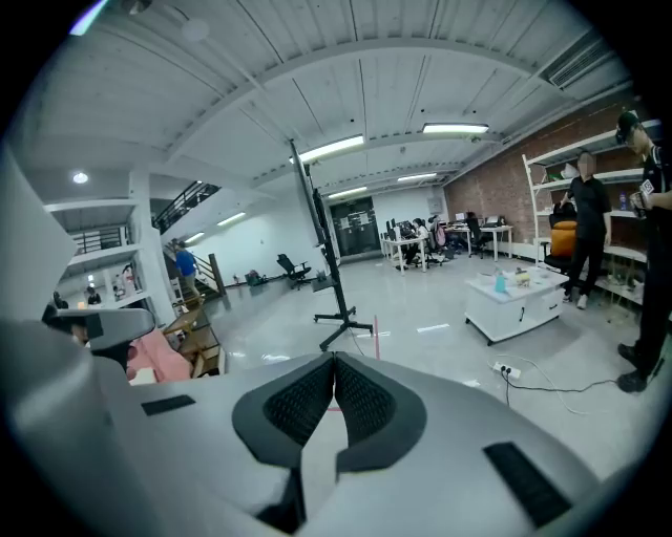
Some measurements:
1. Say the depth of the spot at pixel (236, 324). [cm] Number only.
246.3
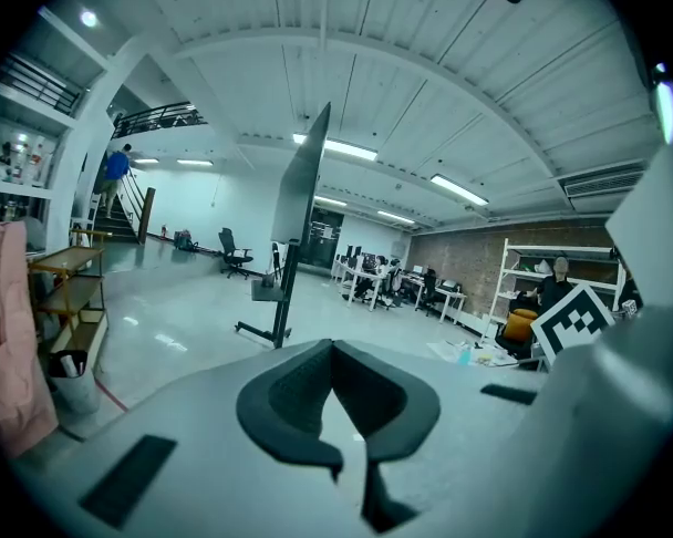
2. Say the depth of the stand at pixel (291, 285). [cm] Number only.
124.2
